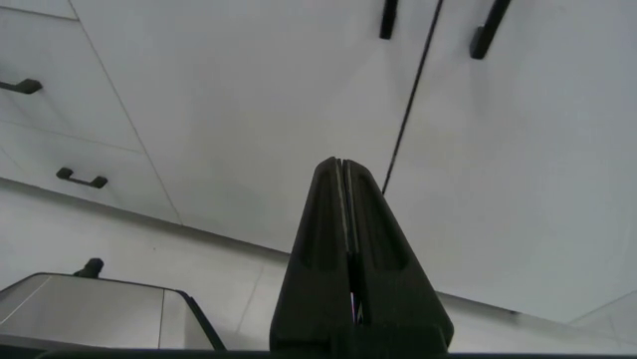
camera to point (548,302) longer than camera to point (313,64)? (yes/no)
yes
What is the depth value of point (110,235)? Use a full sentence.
The depth of point (110,235) is 76.6 cm.
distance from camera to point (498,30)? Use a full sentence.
From the viewpoint of this photo, point (498,30) is 29.2 cm away.
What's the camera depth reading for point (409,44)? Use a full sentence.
Point (409,44) sits 31.8 cm from the camera.
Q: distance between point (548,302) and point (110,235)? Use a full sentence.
The estimated distance from point (110,235) to point (548,302) is 94.4 cm.
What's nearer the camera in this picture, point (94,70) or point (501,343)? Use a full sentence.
Of point (94,70) and point (501,343), the one in front from the camera's view is point (94,70).
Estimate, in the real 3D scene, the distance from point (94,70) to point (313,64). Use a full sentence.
The distance separating point (94,70) and point (313,64) is roughly 29.8 cm.
